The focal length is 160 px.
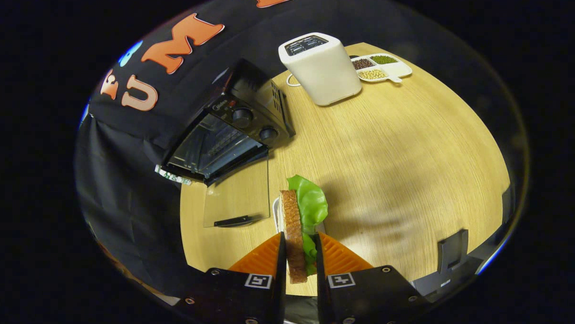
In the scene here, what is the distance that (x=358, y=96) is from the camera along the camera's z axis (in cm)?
30.7

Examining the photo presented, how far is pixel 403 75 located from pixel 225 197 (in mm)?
616

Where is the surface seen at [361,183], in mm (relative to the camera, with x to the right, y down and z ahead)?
(122, 40, 236)

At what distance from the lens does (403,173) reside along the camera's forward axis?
198mm

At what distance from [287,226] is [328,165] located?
18.6 centimetres

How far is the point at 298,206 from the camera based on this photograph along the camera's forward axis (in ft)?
0.455

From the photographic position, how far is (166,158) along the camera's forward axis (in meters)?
0.328

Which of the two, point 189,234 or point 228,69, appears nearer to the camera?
point 228,69

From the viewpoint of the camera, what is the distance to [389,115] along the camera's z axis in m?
0.247

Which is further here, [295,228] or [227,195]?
[227,195]

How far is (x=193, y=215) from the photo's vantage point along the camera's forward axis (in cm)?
55.4

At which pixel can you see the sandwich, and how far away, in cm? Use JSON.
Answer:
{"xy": [296, 232], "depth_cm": 12.4}

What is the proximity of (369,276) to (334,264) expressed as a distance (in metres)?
0.030

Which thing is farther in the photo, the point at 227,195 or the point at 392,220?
the point at 227,195

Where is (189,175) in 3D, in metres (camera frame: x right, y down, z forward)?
(-0.299, 0.041, 0.406)

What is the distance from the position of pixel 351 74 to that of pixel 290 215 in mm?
315

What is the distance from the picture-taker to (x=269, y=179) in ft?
1.177

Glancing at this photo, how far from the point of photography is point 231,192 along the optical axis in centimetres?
41.7
